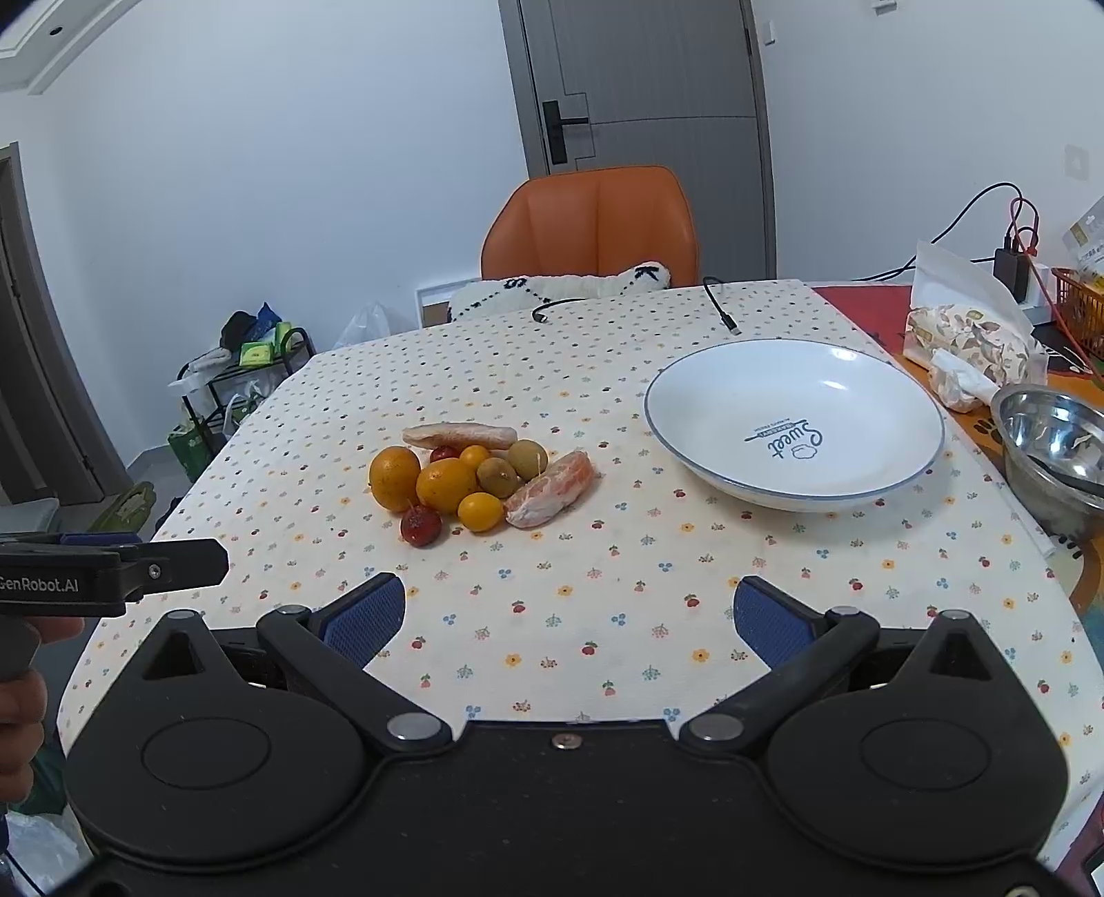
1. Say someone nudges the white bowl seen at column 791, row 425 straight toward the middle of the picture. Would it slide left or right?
Left
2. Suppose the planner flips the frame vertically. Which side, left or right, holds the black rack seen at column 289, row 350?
Left
